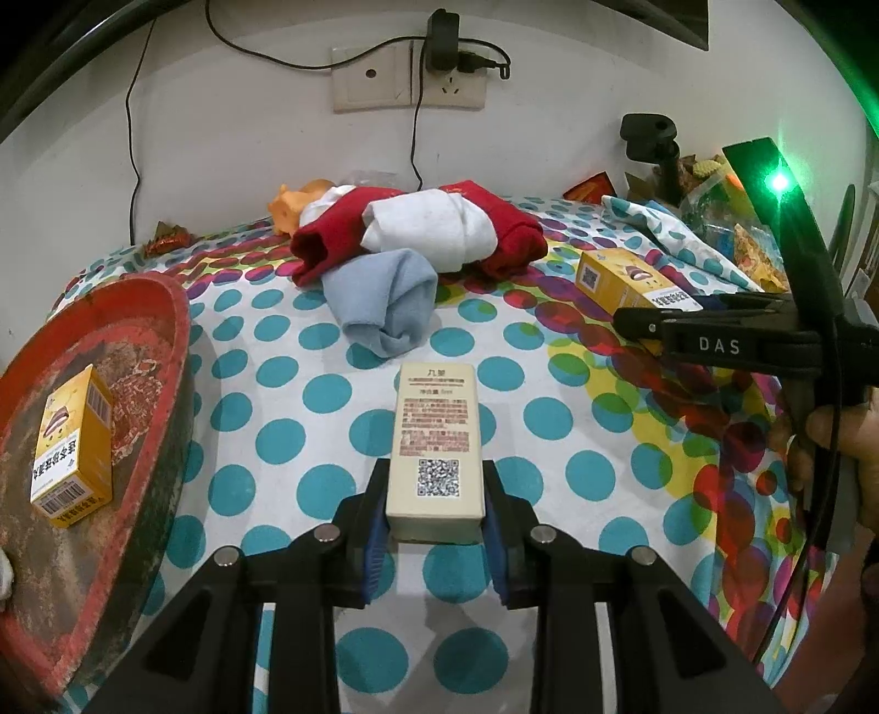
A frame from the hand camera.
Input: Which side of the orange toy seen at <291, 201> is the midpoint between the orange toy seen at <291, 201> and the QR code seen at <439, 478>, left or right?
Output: right
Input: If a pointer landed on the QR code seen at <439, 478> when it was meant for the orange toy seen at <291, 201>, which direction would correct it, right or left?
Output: left
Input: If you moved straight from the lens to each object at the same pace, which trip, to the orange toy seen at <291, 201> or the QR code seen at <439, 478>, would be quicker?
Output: the QR code
